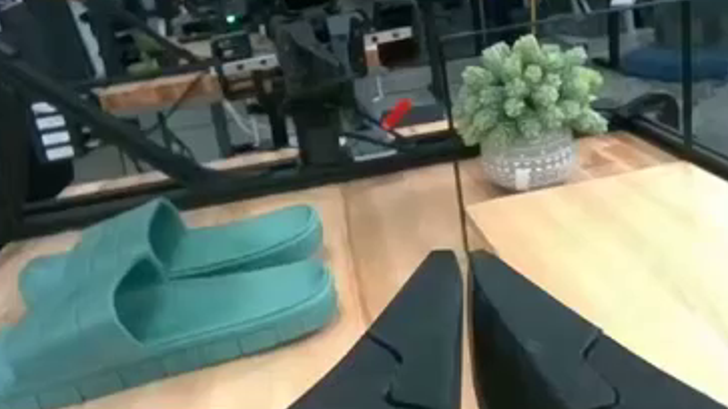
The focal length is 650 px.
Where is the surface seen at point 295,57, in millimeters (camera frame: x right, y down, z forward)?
(-59, -131, 578)

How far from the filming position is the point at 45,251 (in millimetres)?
706

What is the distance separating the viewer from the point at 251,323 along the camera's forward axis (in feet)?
1.472

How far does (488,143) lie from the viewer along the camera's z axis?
0.623 m

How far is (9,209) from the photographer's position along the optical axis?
74.1 cm

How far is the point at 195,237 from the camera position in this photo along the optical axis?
1.934 ft

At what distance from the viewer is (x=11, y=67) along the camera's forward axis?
69.7 cm

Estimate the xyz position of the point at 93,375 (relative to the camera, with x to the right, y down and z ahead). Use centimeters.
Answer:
(-17.0, 10.8, 43.3)

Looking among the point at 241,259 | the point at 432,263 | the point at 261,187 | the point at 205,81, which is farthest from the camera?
the point at 205,81

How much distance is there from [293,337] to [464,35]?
173.96 inches

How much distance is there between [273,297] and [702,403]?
42.6 cm

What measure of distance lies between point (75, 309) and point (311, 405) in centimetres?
42.3

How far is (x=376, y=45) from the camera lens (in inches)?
23.89

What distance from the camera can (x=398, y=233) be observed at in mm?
596

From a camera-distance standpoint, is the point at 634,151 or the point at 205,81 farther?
the point at 205,81

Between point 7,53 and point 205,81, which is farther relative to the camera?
point 205,81

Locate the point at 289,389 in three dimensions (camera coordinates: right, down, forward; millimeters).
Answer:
(-44, 112, 407)

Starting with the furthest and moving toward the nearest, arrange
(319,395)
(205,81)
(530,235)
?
(205,81) → (530,235) → (319,395)

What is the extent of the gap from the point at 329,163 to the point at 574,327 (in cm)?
69.6

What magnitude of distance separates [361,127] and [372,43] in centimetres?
20.4

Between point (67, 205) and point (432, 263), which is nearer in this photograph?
point (432, 263)

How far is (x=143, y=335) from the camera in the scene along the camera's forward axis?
44.7cm

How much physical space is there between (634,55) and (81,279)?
294.5 centimetres
